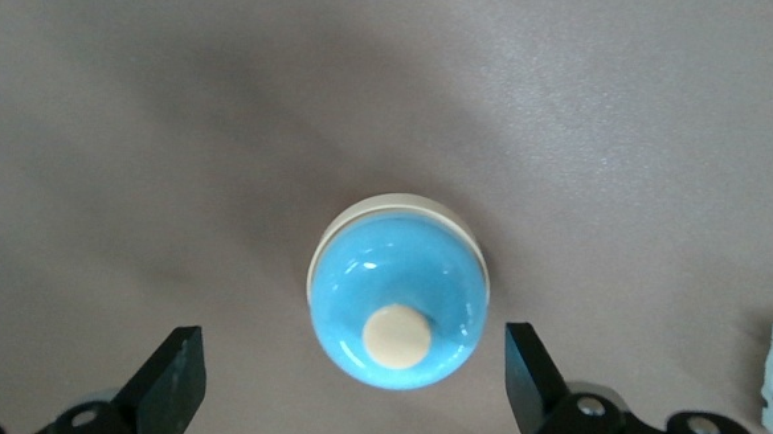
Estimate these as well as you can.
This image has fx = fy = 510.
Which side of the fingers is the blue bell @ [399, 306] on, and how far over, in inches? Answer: right by 0.5
